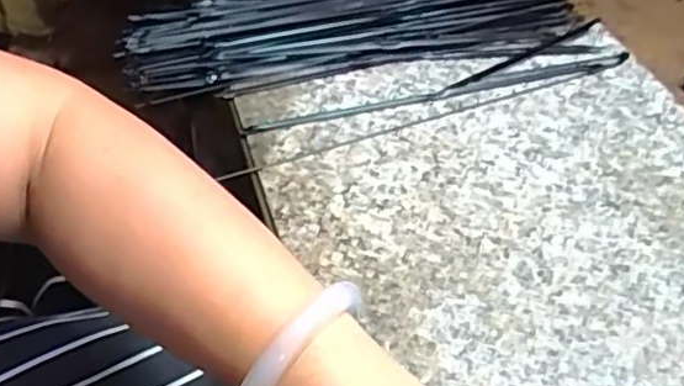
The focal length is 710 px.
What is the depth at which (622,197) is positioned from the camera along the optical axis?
39.1 cm

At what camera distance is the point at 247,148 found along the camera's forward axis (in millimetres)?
414

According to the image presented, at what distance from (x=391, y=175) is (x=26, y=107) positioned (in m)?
0.197

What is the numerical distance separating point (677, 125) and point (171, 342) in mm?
315

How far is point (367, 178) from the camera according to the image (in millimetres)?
394

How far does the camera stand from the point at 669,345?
32.8 cm

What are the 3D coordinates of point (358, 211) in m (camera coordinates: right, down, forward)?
(0.006, 0.010, 0.377)

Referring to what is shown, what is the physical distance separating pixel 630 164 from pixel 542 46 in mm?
112

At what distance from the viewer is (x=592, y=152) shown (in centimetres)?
41.5

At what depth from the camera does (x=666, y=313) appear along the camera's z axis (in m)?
0.341

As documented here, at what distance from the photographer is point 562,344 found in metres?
0.324

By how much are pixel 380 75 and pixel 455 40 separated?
6.0cm

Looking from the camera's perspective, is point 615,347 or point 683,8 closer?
point 615,347

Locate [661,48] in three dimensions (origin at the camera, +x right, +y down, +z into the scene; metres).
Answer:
(0.218, -0.100, 0.529)

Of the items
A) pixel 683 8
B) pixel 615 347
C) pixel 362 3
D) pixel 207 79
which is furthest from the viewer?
pixel 683 8

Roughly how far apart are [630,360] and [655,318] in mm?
29

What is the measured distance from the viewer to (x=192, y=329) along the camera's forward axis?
25.5cm

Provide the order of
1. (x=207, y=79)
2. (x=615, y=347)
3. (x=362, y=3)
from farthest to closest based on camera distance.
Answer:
(x=362, y=3) → (x=207, y=79) → (x=615, y=347)

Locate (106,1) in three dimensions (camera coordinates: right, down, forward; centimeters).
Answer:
(-38.5, -31.0, 112.2)

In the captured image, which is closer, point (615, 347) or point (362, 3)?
point (615, 347)

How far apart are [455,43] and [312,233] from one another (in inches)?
7.38

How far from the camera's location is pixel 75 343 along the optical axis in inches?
16.37

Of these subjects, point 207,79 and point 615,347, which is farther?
point 207,79
